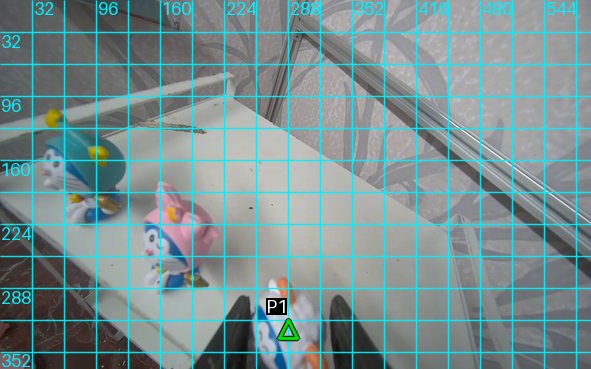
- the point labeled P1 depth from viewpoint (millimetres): 72
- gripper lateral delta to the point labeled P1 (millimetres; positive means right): +1
